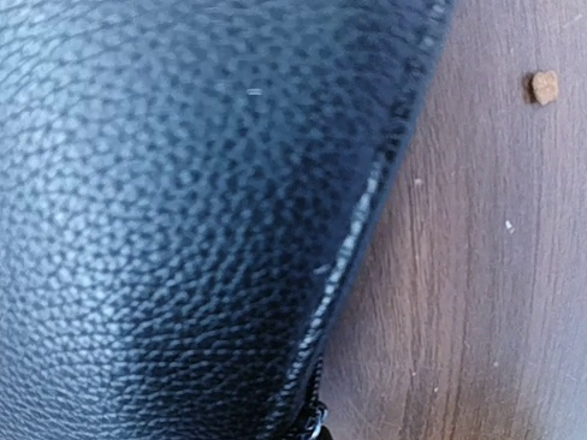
(1) Give me the range from the camera to the spot at pixel (35, 432).
Solution: 0.076 meters.
(2) What distance separates the spot at pixel (466, 17) from the camera?
Solution: 0.078 meters.
(3) Give the depth of the spot at pixel (327, 24) relative to the camera.
Solution: 0.063 meters.
(4) Estimate depth: the spot at pixel (297, 204).
Solution: 0.071 meters.
(5) Please give distance of the spot at pixel (70, 433) from the spot at pixel (327, 24).
Solution: 0.101 meters.
(6) If I'm looking through this camera, how far away is the spot at pixel (72, 427)?
Solution: 0.075 meters.
(7) In this picture, how far from the camera is the spot at pixel (70, 433)?
Solution: 0.076 meters.
